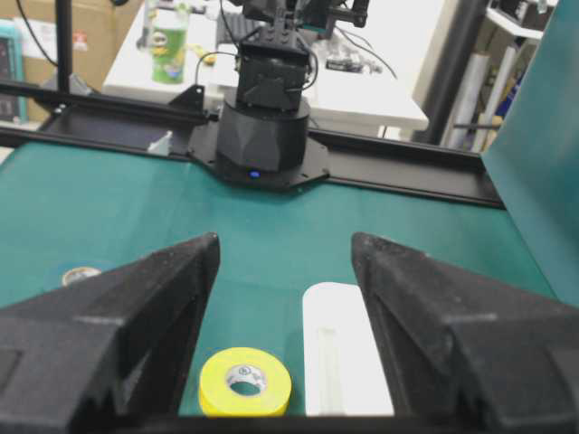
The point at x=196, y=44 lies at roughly 1.33 m from the camera.
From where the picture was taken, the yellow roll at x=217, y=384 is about 0.46 m away.
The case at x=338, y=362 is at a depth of 0.53 m.
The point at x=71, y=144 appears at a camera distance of 0.80 m.
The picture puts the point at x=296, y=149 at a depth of 0.81 m.
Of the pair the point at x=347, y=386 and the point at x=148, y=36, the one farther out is the point at x=148, y=36.
